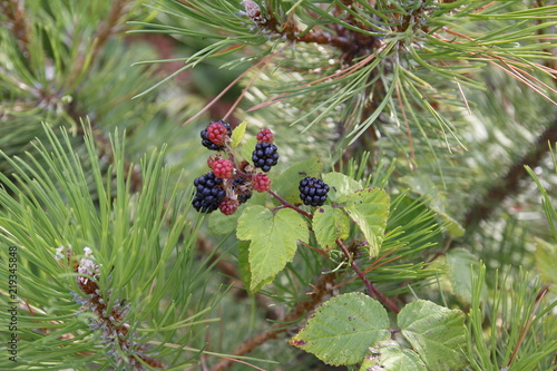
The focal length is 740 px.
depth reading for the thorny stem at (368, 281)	0.45 meters
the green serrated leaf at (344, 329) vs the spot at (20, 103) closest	the green serrated leaf at (344, 329)
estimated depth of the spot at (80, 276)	0.40 meters
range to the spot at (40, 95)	0.64 meters
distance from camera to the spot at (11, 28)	0.64 meters
